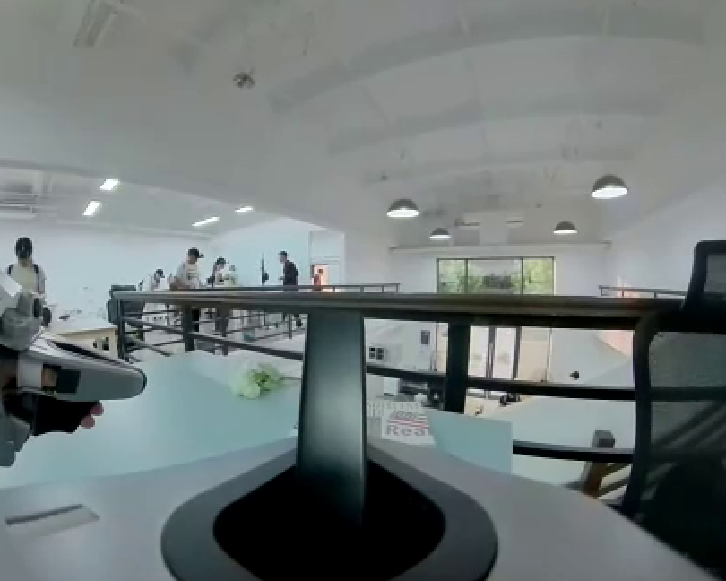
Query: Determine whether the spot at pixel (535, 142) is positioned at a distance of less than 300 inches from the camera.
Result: Yes.
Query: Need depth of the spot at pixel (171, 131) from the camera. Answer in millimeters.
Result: About 2295 millimeters.
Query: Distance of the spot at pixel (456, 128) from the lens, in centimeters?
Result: About 378.9 centimeters.
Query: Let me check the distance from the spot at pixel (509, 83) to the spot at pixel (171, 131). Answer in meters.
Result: About 4.106 meters.
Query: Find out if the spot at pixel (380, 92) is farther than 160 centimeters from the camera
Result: Yes.
